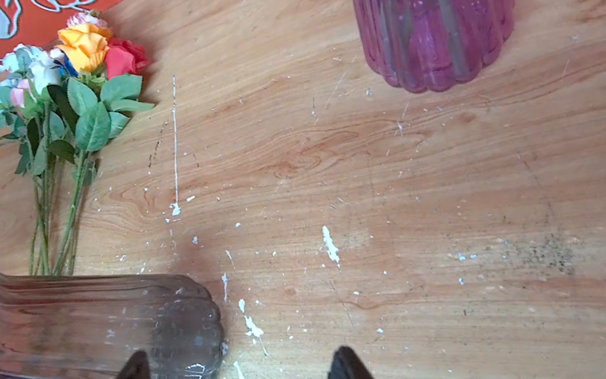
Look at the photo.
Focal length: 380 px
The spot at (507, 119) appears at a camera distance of twenty-nine centimetres.
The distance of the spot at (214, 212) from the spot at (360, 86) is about eighteen centimetres.
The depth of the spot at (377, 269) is thirty centimetres.
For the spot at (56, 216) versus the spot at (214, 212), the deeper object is the spot at (56, 216).
